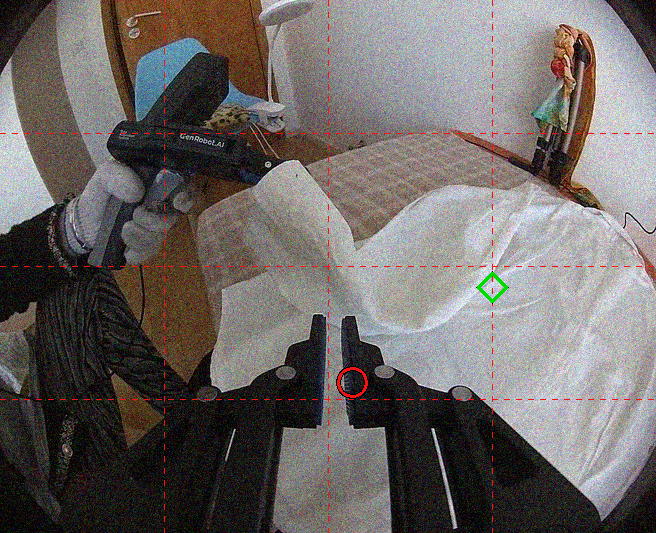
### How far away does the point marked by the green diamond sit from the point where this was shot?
about 195 millimetres

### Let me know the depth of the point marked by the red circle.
about 75 millimetres

